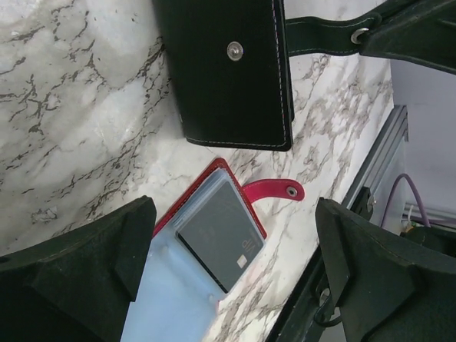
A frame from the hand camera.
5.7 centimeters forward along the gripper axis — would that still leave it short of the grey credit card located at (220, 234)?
no
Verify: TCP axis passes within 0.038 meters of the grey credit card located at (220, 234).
no
